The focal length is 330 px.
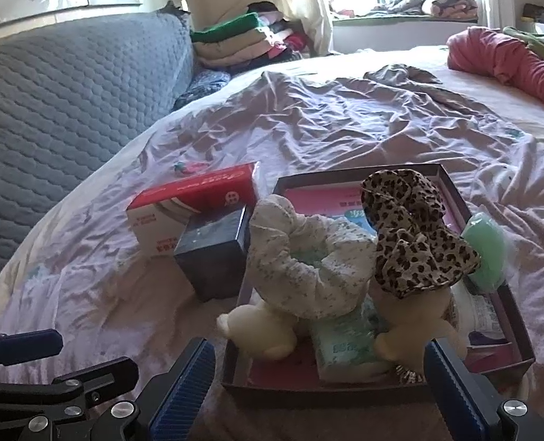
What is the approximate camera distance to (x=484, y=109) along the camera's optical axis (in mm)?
623

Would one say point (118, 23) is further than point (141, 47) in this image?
No

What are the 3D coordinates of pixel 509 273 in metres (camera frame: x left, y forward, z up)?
(-0.217, 0.241, -0.045)

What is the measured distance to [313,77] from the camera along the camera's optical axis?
1.244 m

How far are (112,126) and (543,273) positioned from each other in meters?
1.234

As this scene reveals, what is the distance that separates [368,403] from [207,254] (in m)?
0.201

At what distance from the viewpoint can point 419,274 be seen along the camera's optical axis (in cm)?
17.4

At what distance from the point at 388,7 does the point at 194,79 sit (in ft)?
7.573

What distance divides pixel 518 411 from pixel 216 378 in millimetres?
238

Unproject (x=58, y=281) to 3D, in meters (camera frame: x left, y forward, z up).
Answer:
(0.340, 0.429, -0.083)

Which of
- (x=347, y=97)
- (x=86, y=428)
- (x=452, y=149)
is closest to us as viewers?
(x=86, y=428)

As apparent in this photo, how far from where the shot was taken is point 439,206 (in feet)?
0.683

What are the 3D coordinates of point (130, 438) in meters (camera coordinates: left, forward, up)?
(0.040, 0.066, -0.055)

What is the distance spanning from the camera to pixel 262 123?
0.748 metres

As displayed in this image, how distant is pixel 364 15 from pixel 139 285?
339.5cm

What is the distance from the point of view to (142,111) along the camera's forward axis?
1.243 metres

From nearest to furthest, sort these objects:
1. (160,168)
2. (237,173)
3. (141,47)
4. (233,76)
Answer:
(237,173)
(160,168)
(141,47)
(233,76)

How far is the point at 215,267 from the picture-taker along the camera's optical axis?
0.325m

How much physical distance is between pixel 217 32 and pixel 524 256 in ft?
6.815

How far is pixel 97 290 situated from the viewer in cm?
39.4

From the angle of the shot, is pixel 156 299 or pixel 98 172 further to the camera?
pixel 98 172

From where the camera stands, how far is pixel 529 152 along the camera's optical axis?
0.390 meters
